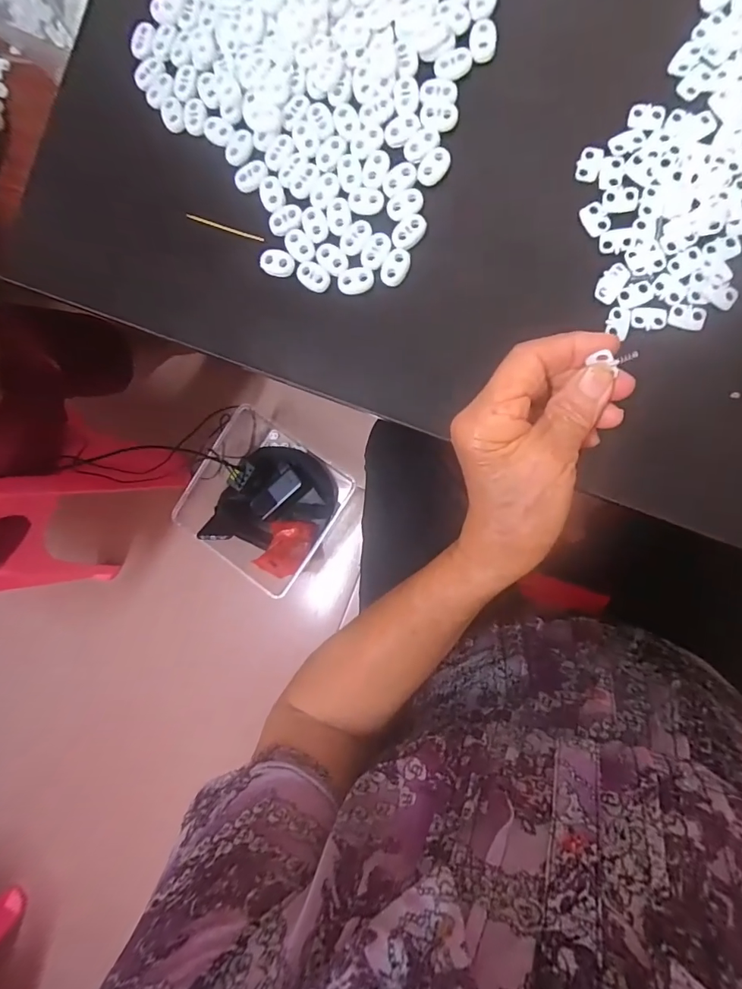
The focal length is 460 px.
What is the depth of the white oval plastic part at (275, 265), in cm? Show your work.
Opposite edges: (259, 263), (295, 263)
True span ≈ 2.3 cm
Apparent span = 295 - 259 = 36 px
Distance from the camera = focal length × true span / apparent span = 460 × 2.3 / 36 = 29.4 cm
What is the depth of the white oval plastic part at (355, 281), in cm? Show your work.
Opposite edges: (337, 282), (374, 282)
True span ≈ 2.3 cm
Apparent span = 374 - 337 = 37 px
Distance from the camera = focal length × true span / apparent span = 460 × 2.3 / 37 = 28.6 cm
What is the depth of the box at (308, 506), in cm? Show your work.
Opposite edges: (200, 463), (320, 546)
True span ≈ 32.4 cm
Apparent span = √((320 - 200)² + (546 - 463)²) = 146 px
Distance from the camera = focal length × true span / apparent span = 460 × 32.4 / 146 = 102.1 cm
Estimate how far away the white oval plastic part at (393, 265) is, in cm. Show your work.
Opposite edges: (395, 248), (395, 287)
True span ≈ 2.4 cm
Apparent span = 287 - 248 = 39 px
Distance from the camera = focal length × true span / apparent span = 460 × 2.4 / 39 = 28.3 cm
